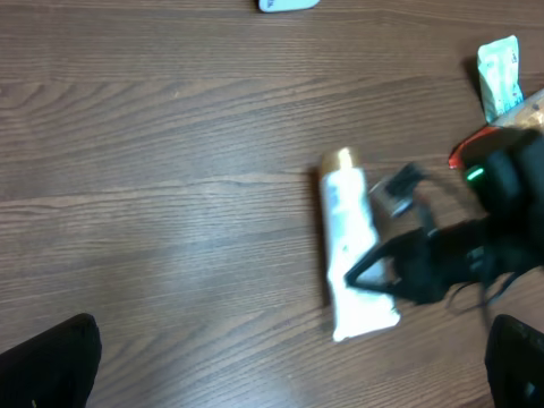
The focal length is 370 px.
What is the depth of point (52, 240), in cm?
37.8
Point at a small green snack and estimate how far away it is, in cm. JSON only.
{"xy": [498, 54], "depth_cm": 55.1}
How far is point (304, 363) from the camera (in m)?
0.441
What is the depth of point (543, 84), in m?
0.619
